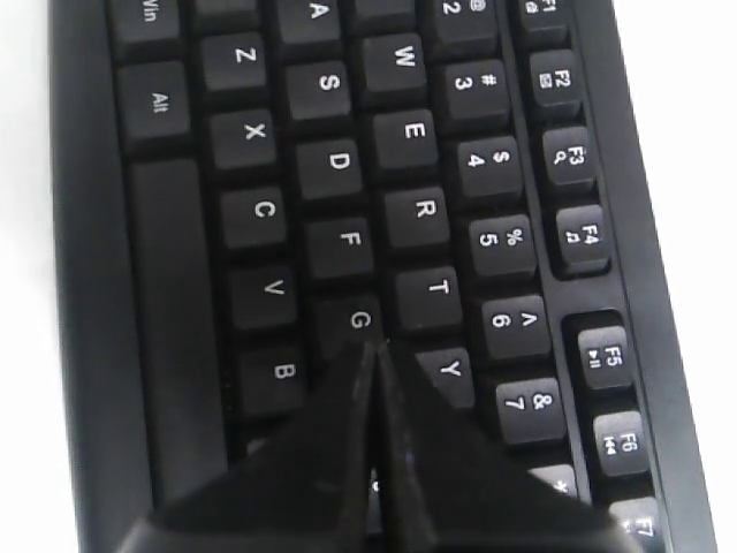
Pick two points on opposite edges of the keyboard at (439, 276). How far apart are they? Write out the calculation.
True size ≈ 14.3 cm
Edges: (59, 276), (663, 276)
Size in the image = 663 - 59 = 604 px
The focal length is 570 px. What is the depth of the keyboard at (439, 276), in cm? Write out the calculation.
Depth = focal length × true size / size in the image = 570 × 14.3 / 604 = 13.5 cm
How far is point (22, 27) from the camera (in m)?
0.15
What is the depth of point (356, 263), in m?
0.13
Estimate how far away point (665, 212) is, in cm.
16.0
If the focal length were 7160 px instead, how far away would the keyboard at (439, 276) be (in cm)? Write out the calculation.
Depth = focal length × true size / size in the image = 7160 × 14.3 / 604 = 169.5 cm
